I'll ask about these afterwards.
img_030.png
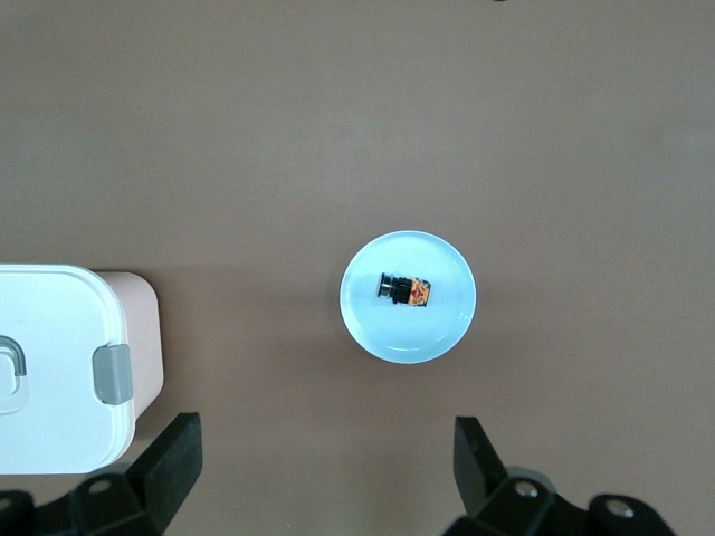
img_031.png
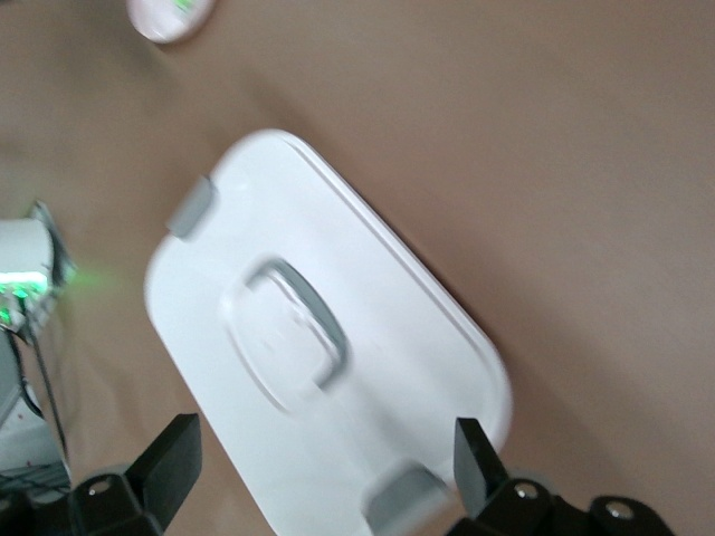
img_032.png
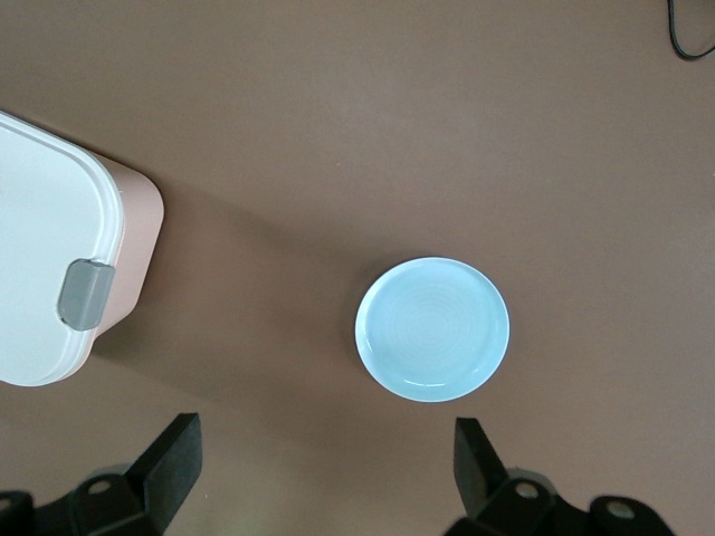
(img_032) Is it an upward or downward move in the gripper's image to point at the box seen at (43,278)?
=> up
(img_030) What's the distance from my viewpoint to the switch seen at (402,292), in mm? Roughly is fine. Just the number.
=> 577
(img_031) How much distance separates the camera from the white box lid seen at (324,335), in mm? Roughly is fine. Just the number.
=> 365
